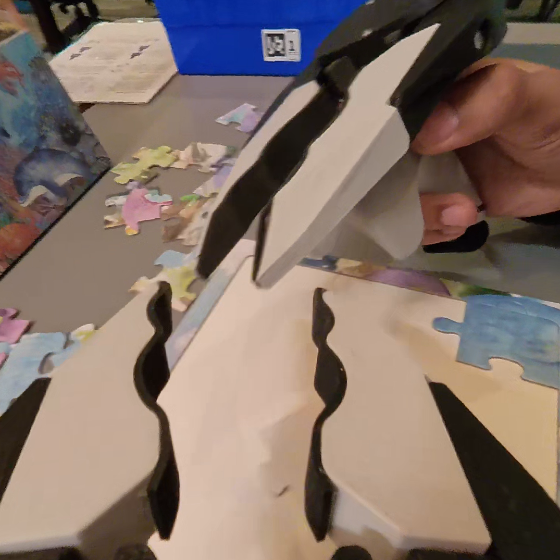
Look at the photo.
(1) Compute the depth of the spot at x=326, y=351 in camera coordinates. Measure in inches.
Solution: Close to 4.2 in.
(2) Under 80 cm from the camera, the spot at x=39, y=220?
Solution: yes
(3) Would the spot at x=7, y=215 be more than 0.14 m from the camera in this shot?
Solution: yes
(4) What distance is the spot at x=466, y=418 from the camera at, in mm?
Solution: 84 mm.
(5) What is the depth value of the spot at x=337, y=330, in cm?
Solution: Estimated at 11.1 cm.
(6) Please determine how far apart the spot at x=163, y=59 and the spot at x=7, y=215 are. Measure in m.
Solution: Around 0.370 m.
